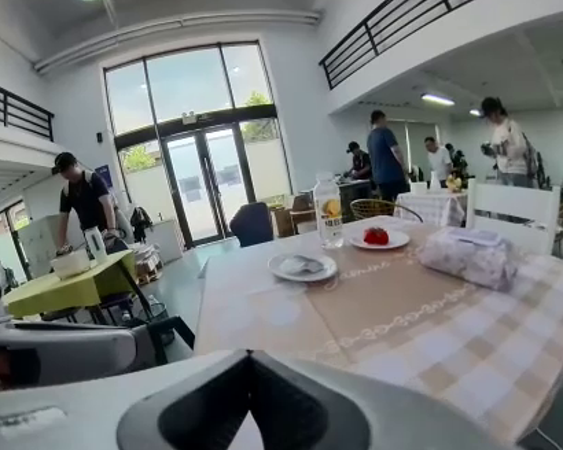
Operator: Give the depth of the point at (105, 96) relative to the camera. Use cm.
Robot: 296.1 cm
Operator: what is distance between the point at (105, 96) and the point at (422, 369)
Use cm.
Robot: 533.1 cm
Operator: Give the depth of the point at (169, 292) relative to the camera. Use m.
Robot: 2.203 m
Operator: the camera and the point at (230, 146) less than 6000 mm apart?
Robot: yes
